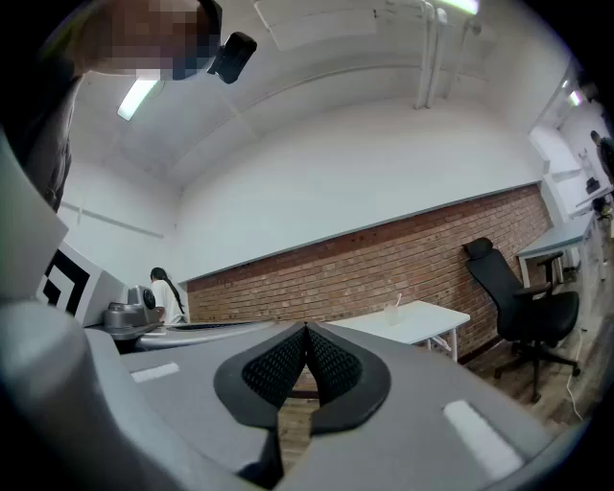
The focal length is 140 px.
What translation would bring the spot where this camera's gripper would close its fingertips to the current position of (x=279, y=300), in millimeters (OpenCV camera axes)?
(-242, 438, 1160)

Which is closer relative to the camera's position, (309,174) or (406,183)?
(406,183)

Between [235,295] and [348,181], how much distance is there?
1.594m

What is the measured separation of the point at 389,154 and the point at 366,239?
0.842 meters

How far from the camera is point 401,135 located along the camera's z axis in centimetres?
111.8

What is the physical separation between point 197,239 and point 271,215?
1.164 m

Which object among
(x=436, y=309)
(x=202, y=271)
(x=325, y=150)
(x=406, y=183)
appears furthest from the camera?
(x=202, y=271)

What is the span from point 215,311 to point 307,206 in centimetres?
157.8

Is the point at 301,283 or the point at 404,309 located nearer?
the point at 404,309

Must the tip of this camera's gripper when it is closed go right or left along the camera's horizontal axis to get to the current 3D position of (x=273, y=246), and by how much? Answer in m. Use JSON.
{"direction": "left", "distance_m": 0.282}

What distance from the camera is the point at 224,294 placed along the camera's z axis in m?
1.479

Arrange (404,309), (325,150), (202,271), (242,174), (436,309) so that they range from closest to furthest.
1. (436,309)
2. (404,309)
3. (325,150)
4. (202,271)
5. (242,174)

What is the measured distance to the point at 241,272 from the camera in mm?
1459

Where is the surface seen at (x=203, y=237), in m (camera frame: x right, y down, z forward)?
(-1.289, -0.120, 1.591)

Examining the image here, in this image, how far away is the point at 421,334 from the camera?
470 mm

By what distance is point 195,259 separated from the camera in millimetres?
1568

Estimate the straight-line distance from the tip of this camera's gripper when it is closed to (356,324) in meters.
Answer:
0.969

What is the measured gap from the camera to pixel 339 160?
1252 millimetres

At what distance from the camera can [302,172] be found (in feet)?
4.392

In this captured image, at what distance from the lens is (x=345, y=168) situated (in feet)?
3.972

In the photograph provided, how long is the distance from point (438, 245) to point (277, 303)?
1492mm

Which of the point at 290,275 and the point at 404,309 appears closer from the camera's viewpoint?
the point at 404,309

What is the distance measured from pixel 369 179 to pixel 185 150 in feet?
8.281

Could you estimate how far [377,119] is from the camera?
1243mm

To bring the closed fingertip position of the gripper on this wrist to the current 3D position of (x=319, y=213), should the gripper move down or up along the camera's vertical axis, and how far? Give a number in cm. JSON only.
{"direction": "up", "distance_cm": 33.3}

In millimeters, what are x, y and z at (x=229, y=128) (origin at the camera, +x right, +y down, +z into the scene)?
(-1037, -1587, 1494)

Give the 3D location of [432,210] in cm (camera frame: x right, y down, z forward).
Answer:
(110.0, -32.1, 102.3)
